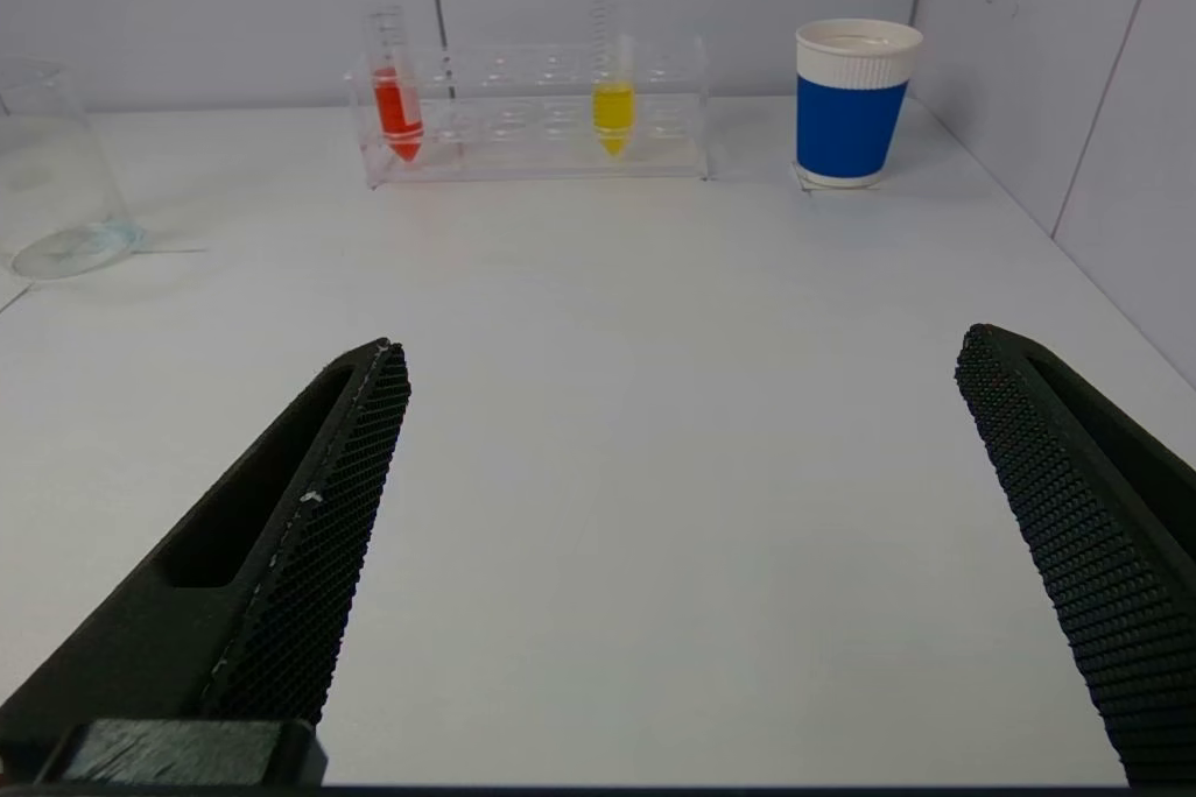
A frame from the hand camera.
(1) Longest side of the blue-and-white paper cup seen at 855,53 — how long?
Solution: 107 mm.
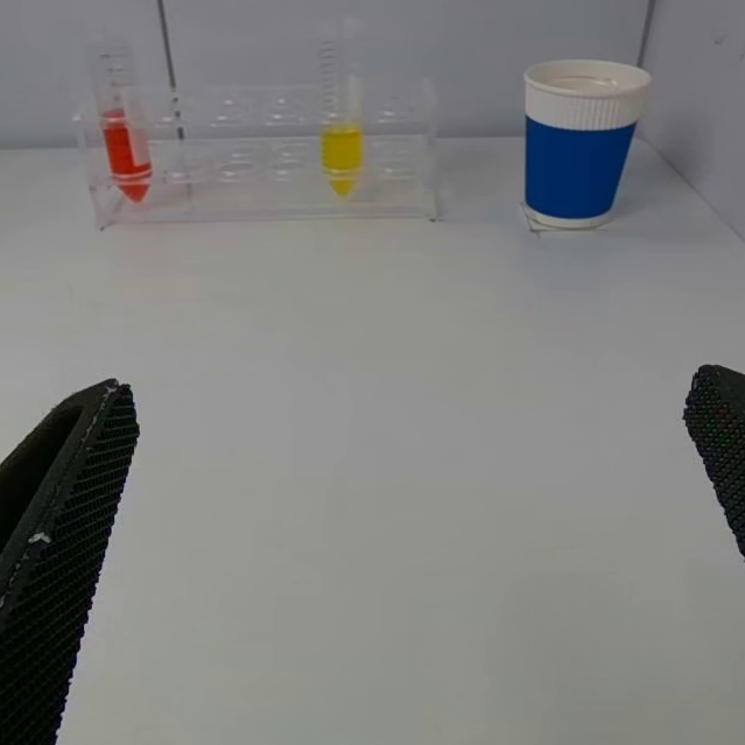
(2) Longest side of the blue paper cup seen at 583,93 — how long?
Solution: 108 mm.
